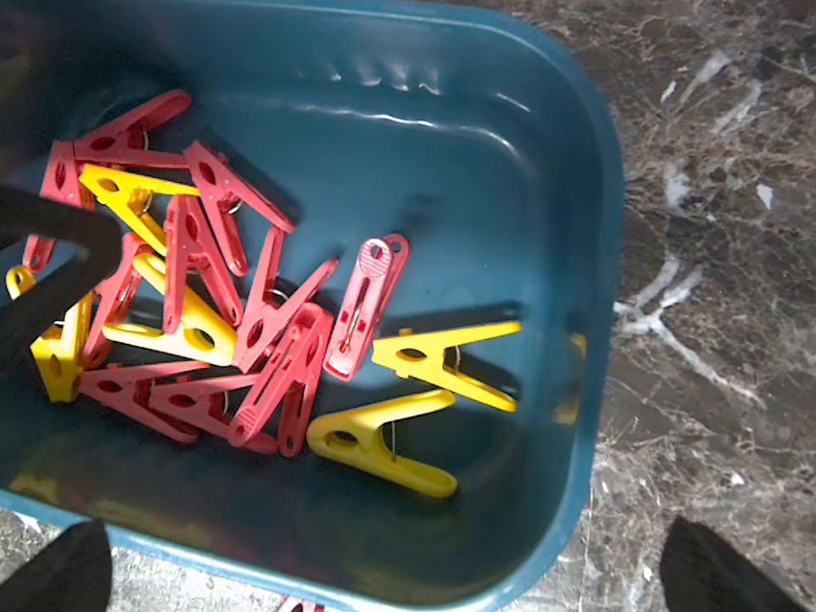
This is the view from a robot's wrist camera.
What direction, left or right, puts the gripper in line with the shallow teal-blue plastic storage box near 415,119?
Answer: The answer is right.
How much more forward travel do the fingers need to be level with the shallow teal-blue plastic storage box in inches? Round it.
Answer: Roughly 6 in ahead of the tips.
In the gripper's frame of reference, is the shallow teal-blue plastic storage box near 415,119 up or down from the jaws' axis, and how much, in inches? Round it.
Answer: Move the gripper 1 in up.
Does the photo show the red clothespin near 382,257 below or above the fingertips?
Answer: In the photo, the red clothespin near 382,257 is above the fingertips.
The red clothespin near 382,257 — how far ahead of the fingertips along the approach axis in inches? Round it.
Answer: Roughly 5 in.
